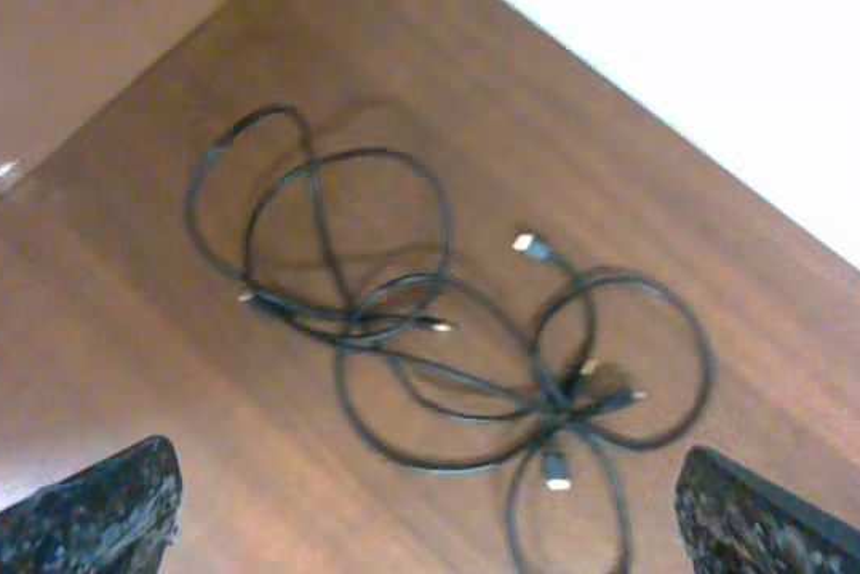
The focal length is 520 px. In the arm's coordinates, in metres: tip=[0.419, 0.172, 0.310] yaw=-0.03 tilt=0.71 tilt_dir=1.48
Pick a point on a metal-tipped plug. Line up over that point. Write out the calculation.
Metal-tipped plug: pixel (528, 243)
Where the gripper would land: (414, 434)
Error right in the picture ≈ 0.093 m
Error up in the picture ≈ 0.158 m
Picture right, in the arm's axes = (cos(yaw), sin(yaw)) = (cos(-0.03), sin(-0.03)) = (1.000, -0.030)
Picture up, in the arm's axes = (-sin(yaw), cos(yaw)) = (0.030, 1.000)
Move = error right · picture right + error up · picture up = 0.093 · (1.000, -0.030) + 0.158 · (0.030, 1.000) = (0.098, 0.155) m
Goal = tip + move = (0.419, 0.172) + (0.098, 0.155) = (0.517, 0.327) m
Length of the move = √(0.098² + 0.155²) = 0.183 m
Lined up to begin with (within 0.02 m)? 0.183 ≥ 0.02, so no
